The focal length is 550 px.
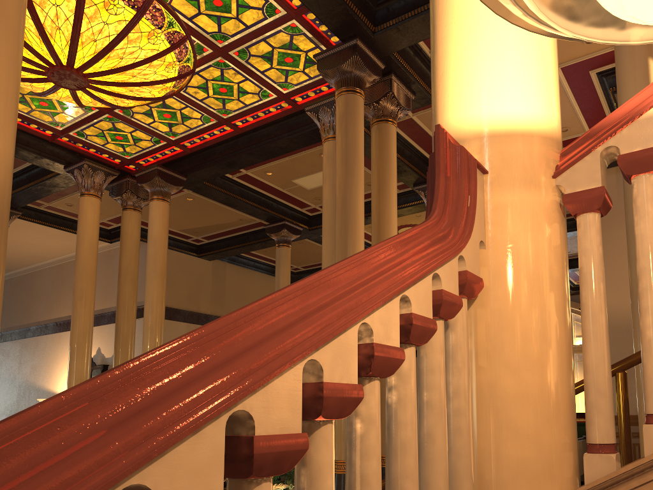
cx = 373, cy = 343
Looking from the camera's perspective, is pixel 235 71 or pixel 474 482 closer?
pixel 474 482

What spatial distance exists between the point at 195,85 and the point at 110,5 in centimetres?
198

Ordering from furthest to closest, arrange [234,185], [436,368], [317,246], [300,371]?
[317,246]
[234,185]
[436,368]
[300,371]

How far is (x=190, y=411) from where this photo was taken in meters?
0.56

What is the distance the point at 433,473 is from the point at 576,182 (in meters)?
0.80

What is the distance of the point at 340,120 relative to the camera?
267 inches

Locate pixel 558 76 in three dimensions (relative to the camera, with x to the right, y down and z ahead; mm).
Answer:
(494, -715, 1485)

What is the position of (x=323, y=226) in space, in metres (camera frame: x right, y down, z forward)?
(-0.68, -1.66, 7.84)

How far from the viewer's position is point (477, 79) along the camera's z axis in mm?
1404

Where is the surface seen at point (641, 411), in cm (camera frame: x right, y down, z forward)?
(247, 62, 502)

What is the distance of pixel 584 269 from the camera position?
4.44 ft

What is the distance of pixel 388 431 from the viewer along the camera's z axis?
39.7 inches

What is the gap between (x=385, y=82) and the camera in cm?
736

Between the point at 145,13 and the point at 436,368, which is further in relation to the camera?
the point at 145,13

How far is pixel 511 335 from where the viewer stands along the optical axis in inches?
51.3

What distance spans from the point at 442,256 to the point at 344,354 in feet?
1.33

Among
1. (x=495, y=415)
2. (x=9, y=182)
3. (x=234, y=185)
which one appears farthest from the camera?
(x=234, y=185)

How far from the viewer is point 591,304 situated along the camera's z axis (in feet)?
4.37

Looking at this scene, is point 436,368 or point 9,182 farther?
point 9,182

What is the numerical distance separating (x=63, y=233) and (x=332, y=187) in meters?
10.2

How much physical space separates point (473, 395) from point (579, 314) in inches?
849

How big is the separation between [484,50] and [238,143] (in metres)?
8.93

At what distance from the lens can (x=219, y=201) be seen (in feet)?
38.0
